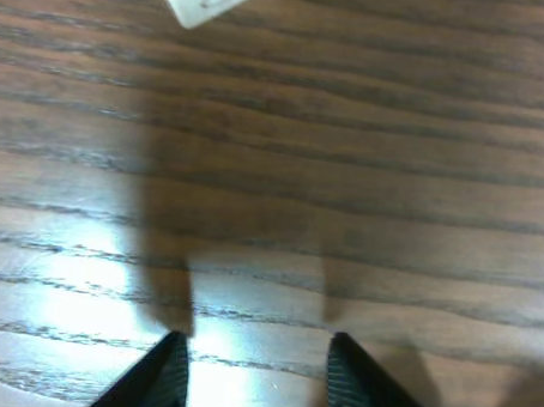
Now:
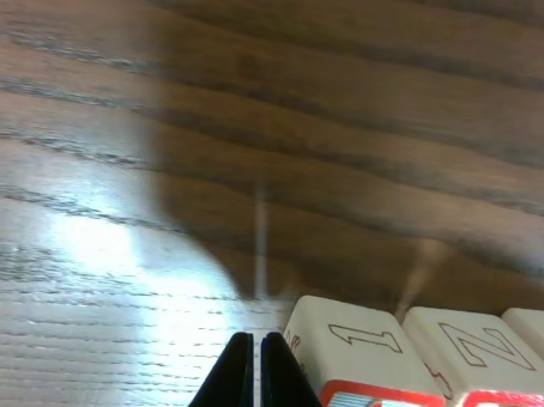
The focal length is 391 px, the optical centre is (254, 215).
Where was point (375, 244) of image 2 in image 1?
[455, 371]
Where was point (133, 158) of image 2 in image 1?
[251, 313]
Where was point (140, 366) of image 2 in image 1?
out of view
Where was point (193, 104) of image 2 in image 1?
[305, 268]
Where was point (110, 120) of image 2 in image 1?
[234, 284]
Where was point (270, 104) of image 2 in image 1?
[369, 265]
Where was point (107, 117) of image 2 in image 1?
[232, 282]
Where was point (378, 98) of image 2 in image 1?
[459, 255]
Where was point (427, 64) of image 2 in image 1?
[499, 226]
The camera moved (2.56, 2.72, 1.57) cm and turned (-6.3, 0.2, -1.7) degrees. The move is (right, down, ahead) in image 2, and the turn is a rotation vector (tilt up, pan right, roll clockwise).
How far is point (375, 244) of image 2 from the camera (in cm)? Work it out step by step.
Match in image 1: (455, 371)
Lens distortion: small
Corrected for the turn = (455, 371) rotated by (6.3, -0.2, 1.7) degrees = (442, 328)
Shift in y = 328 − 244 = 84 px
Pixels from centre = 328 − 215 = 113 px
Depth = (focal length × move down − pixels from centre × move ahead) ÷ shift = (391 × 2.72 − 113 × 1.57) ÷ 84 = (1063.52 − 177.41) ÷ 84 = 886.11 ÷ 84 = 10.5 cm
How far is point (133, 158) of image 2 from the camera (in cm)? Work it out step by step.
Match in image 1: (251, 313)
Lens distortion: small
Corrected for the turn = (251, 313) rotated by (6.3, -0.2, 1.7) degrees = (247, 268)
Shift in x = 247 − 133 = 114 px
Pixels from centre = 247 − 254 = -7 px
Depth = (focal length × move right − pixels from centre × move ahead) ÷ shift = (391 × 2.56 − (-7) × 1.57) ÷ 114 = (1000.96 − (-10.99)) ÷ 114 = 1011.95 ÷ 114 = 8.9 cm
